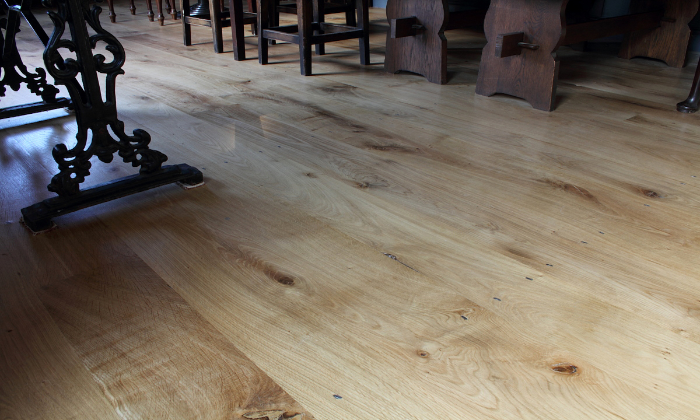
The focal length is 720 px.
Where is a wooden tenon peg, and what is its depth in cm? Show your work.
Location: (511, 44)
Opposite edges: (496, 46), (539, 45)
Apparent size = √((539 - 496)² + (46 - 45)²) = 43 px
True size ≈ 12.5 cm
Depth = focal length · true size / apparent size = 720 · 12.5 / 43 = 209.3 cm
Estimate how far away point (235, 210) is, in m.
1.554
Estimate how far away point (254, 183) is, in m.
1.660
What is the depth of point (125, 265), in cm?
138.1
